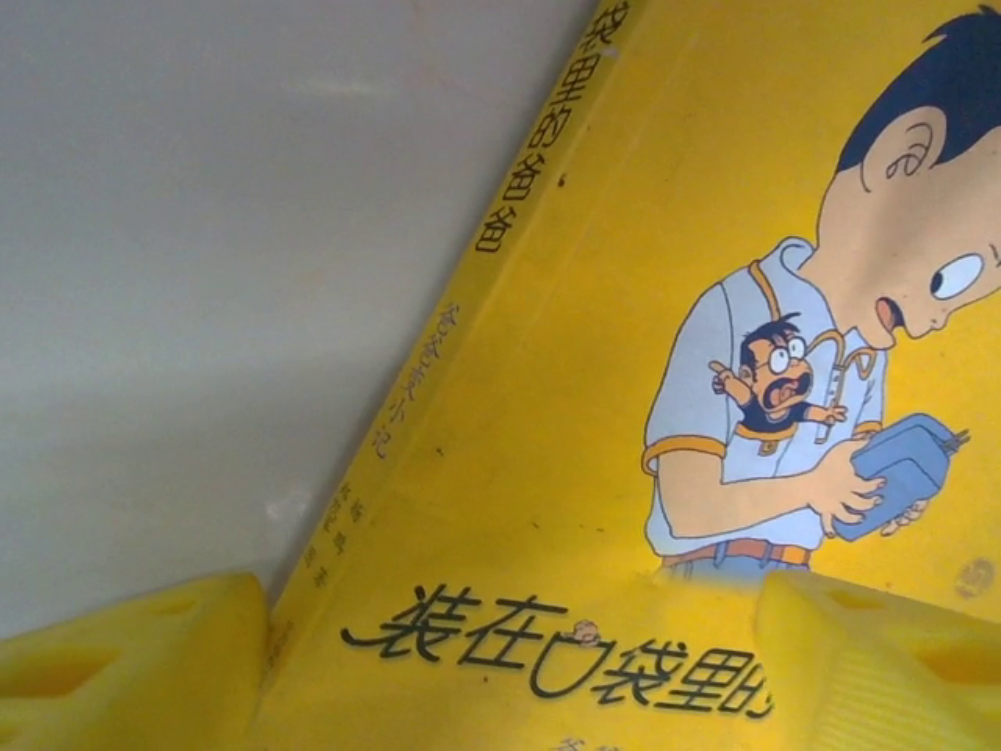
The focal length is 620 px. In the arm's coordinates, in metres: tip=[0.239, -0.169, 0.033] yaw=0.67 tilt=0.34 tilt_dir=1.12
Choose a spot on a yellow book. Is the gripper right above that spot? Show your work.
Yellow book: at (626, 393)
Spot straight below the gripper: (504, 589)
Offset right in the image ≈ 0.019 m
Offset up in the image ≈ 0.031 m
Image right, in the arm's axes = (cos(yaw), sin(yaw)) = (cos(0.67), sin(0.67)) = (0.784, 0.621)
Image up, in the arm's axes = (-sin(yaw), cos(yaw)) = (-0.621, 0.784)
Move = offset right * image right + offset up * image up = 0.019 * (0.784, 0.621) + 0.031 * (-0.621, 0.784) = (-0.004, 0.036) m
New position = tip + move = (0.239, -0.169) + (-0.004, 0.036) = (0.235, -0.133) m
Distance to move = sqrt((-0.004)^2 + 0.036^2) = 0.036 m
Lined up (within 0.02 m)? 0.036 >= 0.02, so no
